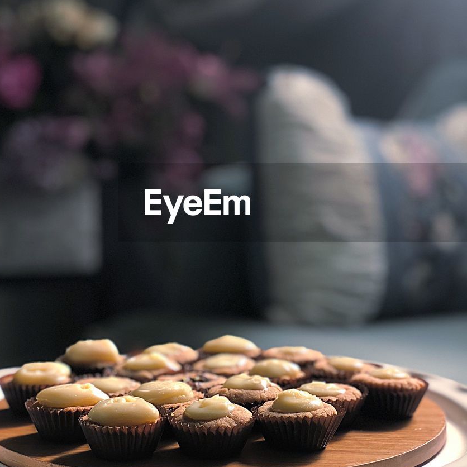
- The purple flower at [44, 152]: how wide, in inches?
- 4.2 in
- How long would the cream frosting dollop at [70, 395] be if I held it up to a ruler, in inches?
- 1.6 in
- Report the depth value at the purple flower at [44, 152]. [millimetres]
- 1267 mm
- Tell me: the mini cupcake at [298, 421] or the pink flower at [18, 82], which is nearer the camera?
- the mini cupcake
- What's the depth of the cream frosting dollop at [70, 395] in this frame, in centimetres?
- 61.2 cm
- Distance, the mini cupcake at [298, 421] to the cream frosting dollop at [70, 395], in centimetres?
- 13.1 cm
